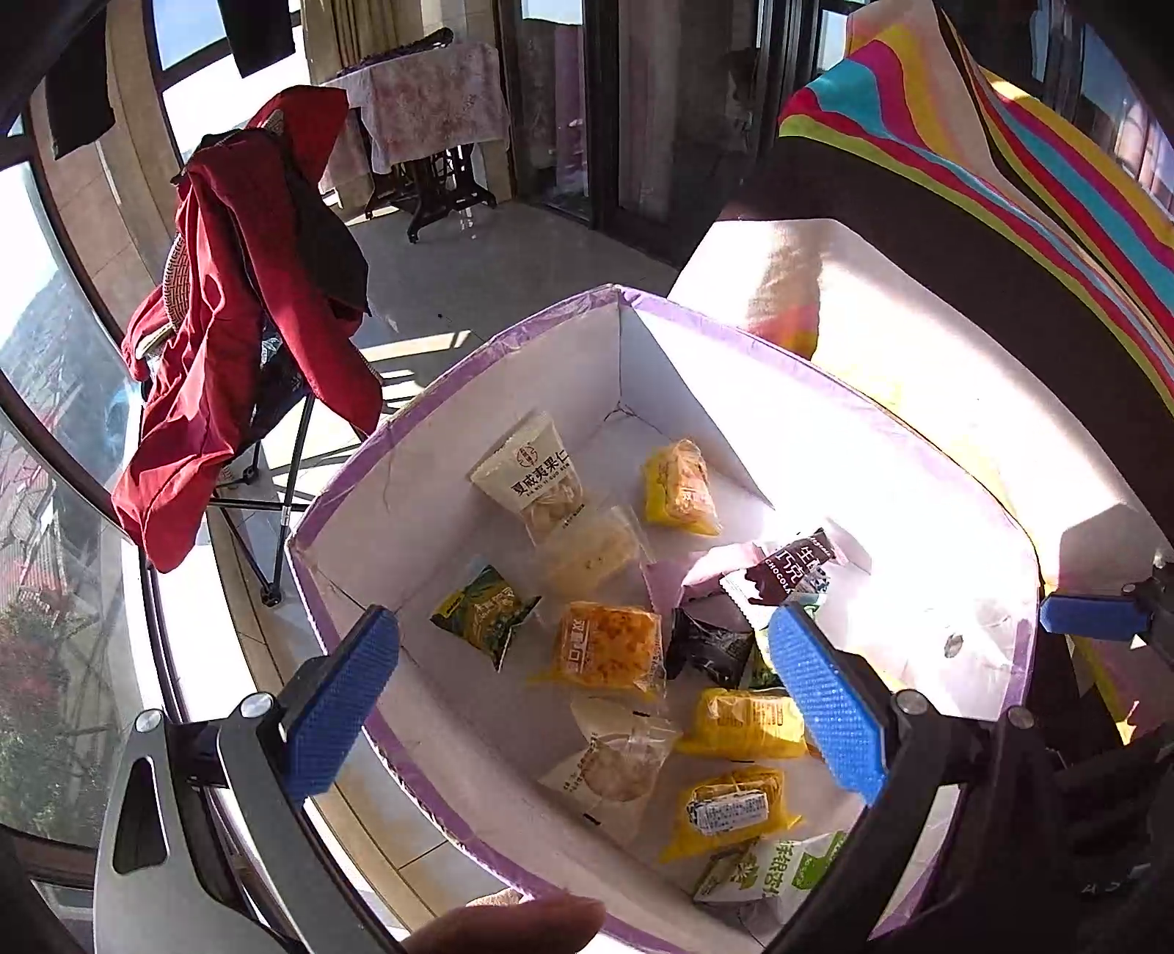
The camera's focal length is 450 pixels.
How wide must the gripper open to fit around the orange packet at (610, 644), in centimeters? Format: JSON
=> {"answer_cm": 5.9}
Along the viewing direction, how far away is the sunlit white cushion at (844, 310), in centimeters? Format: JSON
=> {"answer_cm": 21.2}
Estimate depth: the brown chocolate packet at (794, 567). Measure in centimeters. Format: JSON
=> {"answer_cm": 25.1}
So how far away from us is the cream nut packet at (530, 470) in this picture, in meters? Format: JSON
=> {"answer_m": 0.293}
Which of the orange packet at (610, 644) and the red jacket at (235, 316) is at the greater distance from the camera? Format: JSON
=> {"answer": "red jacket"}
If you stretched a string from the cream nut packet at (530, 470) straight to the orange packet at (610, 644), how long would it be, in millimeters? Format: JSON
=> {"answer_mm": 123}
